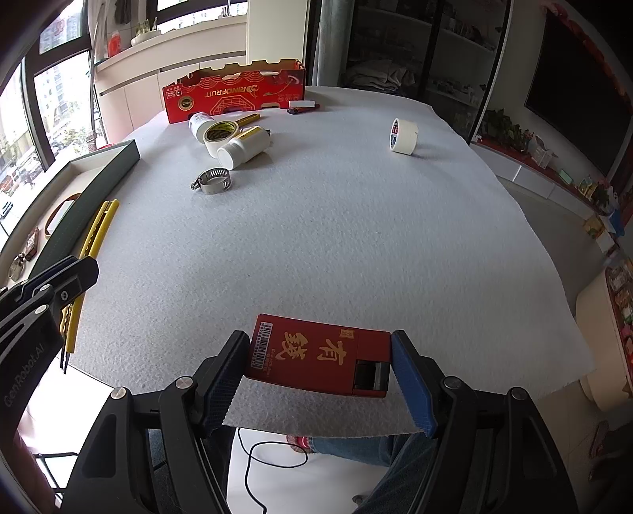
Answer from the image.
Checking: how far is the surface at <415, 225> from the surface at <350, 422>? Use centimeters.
18.4 centimeters
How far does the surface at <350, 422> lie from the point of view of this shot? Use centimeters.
11.8 centimeters
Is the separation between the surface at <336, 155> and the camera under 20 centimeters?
no
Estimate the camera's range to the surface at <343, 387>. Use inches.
3.9 inches
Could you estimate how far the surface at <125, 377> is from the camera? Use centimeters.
11.5 centimeters
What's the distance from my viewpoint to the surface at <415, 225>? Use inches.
8.8 inches
